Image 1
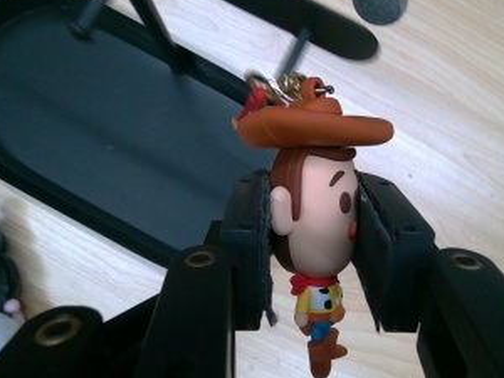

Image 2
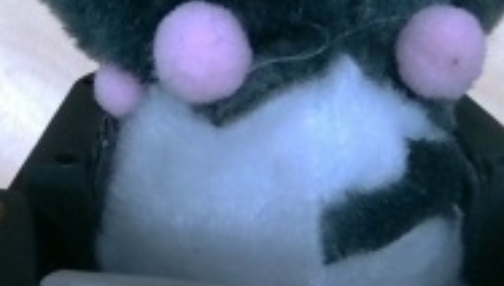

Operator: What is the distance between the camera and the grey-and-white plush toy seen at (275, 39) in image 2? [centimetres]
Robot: ~6.7 centimetres.
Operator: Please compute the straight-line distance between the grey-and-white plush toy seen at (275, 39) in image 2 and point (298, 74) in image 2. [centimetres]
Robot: ~0.5 centimetres.
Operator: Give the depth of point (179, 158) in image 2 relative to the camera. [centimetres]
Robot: ~7.2 centimetres.
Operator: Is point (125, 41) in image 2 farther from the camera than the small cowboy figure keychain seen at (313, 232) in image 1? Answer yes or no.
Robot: No.
